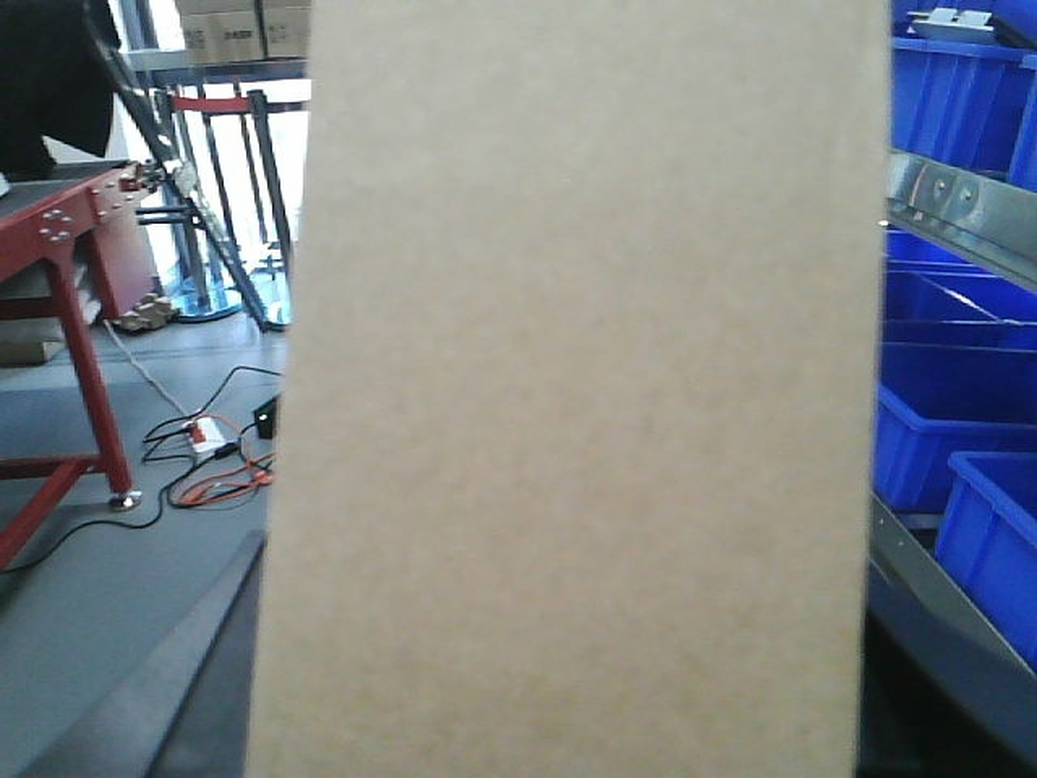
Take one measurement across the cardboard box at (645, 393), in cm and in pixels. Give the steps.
Real size ≈ 5.2 cm
Edges: (286, 374), (872, 405)
Size in the image = √((872 - 286)² + (405 - 374)²) = 587 px
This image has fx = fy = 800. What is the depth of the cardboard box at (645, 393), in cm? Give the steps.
Depth = focal length · real size / size in the image = 800 · 5.2 / 587 = 7.1 cm
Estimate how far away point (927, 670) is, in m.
0.07
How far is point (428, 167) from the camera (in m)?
0.07
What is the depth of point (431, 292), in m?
0.07
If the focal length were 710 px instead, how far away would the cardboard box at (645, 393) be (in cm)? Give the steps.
Depth = focal length · real size / size in the image = 710 · 5.2 / 587 = 6.3 cm
